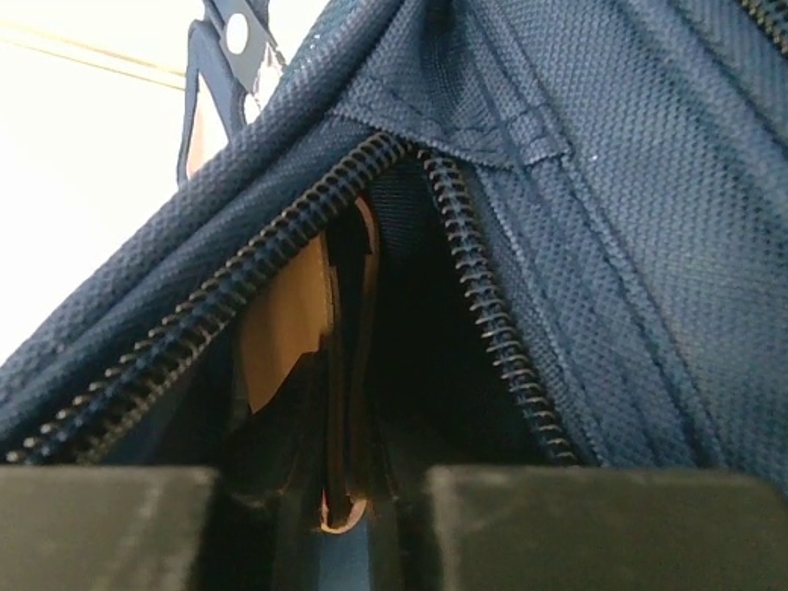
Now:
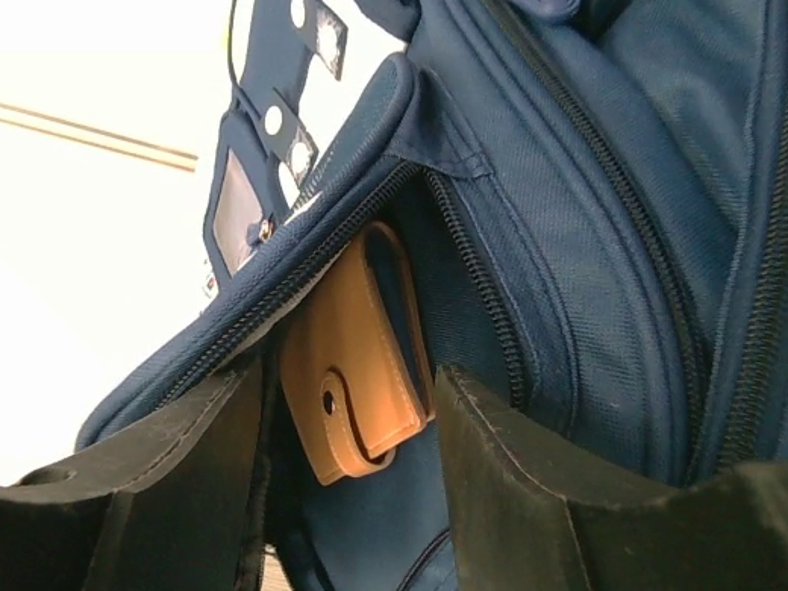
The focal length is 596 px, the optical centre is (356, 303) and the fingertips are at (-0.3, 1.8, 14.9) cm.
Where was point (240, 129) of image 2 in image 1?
[207, 46]
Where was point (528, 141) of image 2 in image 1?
[652, 82]
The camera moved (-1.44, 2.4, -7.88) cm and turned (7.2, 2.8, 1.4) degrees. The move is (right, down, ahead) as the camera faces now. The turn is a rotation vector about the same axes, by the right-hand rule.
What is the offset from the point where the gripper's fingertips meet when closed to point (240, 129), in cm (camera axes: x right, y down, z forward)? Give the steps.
Match in image 1: (207, 46)
Lens distortion: small
Without the rotation = (207, 46) rotated by (-7.2, -2.8, -1.4) degrees = (178, 132)
Shift in x = 178 - 240 = -62 px
Pixels from centre = 178 - 356 = -178 px
Depth = (focal length × move right - pixels from centre × move ahead) / shift = (596 × (-1.44) - (-178) × (-7.88)) / (-62) = (-858.24 - 1402.64) / (-62) = -2260.88 / (-62) = 36.5 cm
Right of the camera = (x - centre x) × depth / focal length = (240 - 356) × 36.5 / 596 = -7.1 cm
Down from the camera = (y - centre y) × depth / focal length = (129 - 303) × 36.5 / 596 = -10.7 cm
Offset = (right, down, depth) - fingertips = (-7.1, -10.7, 36.5) - (-0.3, 1.8, 14.9) = (-6.8, -12.5, 21.6) cm
Would the fingertips close on that exact spot? no
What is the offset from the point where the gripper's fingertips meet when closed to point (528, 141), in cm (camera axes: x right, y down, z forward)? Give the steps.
Match in image 1: (652, 82)
Lens distortion: small
Without the rotation = (652, 82) rotated by (-7.2, -2.8, -1.4) degrees = (602, 161)
Shift in x = 602 - 528 = 74 px
Pixels from centre = 602 - 356 = 246 px
Depth = (focal length × move right - pixels from centre × move ahead) / shift = (596 × (-1.44) - 246 × (-7.88)) / 74 = (-858.24 - (-1938.48)) / 74 = 1080.24 / 74 = 14.6 cm
Right of the camera = (x - centre x) × depth / focal length = (528 - 356) × 14.6 / 596 = 4.2 cm
Down from the camera = (y - centre y) × depth / focal length = (141 - 303) × 14.6 / 596 = -4.0 cm
Offset = (right, down, depth) - fingertips = (4.2, -4.0, 14.6) - (-0.3, 1.8, 14.9) = (4.5, -5.8, -0.3) cm
Would the fingertips close on that exact spot? no
